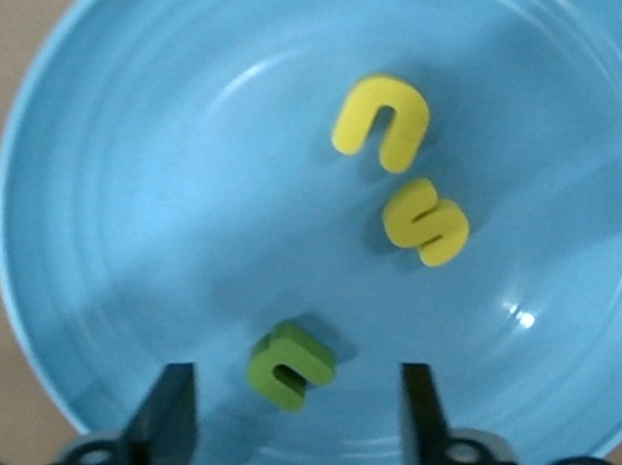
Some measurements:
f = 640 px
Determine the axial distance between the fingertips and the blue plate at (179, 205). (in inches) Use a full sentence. Depth-wise, along the approach, the blue plate at (179, 205) lies in front of the fingers by 1.0 in.
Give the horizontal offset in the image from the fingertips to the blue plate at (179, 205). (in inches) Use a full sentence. The lateral move that lines the hand up with the blue plate at (179, 205) is 1.4 in left.
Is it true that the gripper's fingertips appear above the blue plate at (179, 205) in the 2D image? No.
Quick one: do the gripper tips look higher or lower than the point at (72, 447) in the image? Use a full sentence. In the image, the gripper tips appear higher than the point at (72, 447).
